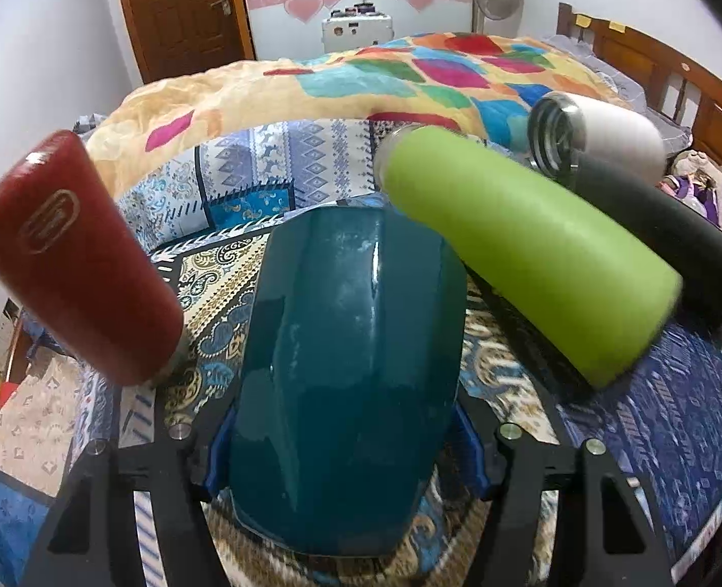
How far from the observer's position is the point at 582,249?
0.319 ft

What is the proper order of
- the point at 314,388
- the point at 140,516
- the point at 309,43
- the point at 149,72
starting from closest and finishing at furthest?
the point at 314,388 → the point at 140,516 → the point at 309,43 → the point at 149,72

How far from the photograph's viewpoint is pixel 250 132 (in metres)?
0.330

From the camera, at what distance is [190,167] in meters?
0.322

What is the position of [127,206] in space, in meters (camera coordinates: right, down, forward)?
(-0.329, -0.123, 0.339)

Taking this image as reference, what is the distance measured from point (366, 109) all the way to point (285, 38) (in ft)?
5.450

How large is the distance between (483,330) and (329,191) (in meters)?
0.285

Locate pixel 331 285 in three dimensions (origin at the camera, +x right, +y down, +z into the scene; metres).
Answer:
(-0.007, -0.002, 0.073)

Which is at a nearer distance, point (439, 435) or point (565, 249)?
point (439, 435)

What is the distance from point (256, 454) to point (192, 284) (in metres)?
0.150

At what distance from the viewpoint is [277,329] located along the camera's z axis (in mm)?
73

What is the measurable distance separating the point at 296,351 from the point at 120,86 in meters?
2.637

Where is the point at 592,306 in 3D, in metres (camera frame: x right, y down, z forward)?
(0.087, 0.005, 0.093)

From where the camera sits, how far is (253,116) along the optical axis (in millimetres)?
342

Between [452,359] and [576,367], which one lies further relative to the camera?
[576,367]

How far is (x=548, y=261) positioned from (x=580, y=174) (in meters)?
0.074

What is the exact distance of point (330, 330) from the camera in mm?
69

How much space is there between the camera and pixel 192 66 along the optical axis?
1661mm

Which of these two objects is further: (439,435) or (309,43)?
(309,43)

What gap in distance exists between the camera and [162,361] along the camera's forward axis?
0.120 m

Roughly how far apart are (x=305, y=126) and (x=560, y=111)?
11.33 inches

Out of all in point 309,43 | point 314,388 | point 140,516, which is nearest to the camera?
point 314,388

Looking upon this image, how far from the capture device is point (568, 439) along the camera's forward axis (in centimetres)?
10.4
